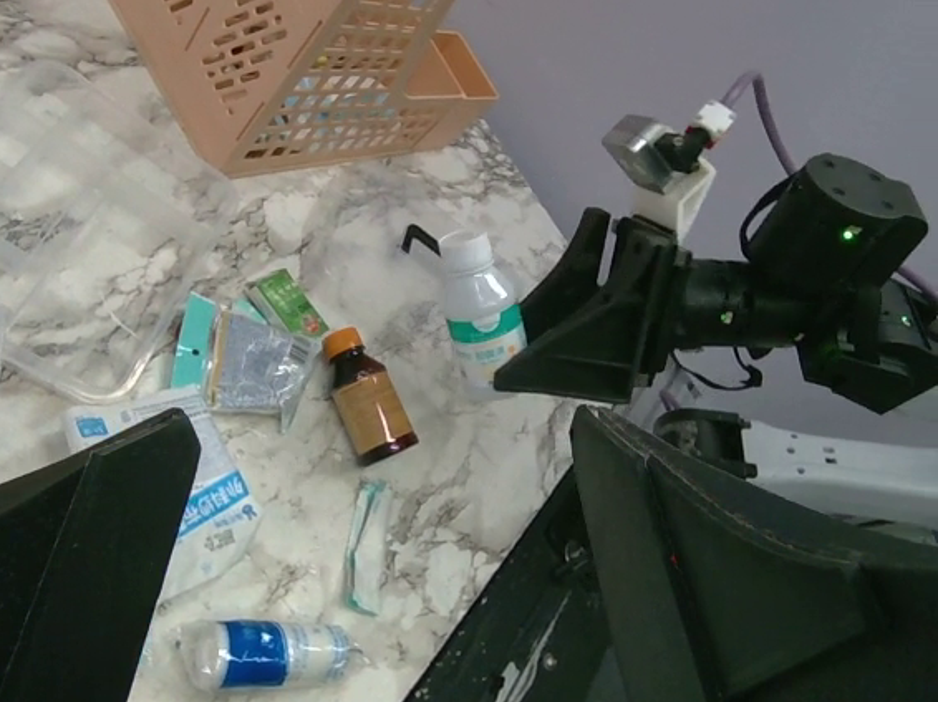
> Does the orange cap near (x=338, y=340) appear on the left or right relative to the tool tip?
I'm going with left.
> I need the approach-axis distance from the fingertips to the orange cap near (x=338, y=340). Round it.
22 cm.
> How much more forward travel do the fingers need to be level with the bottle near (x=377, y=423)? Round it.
The bottle near (x=377, y=423) is 16 cm ahead.
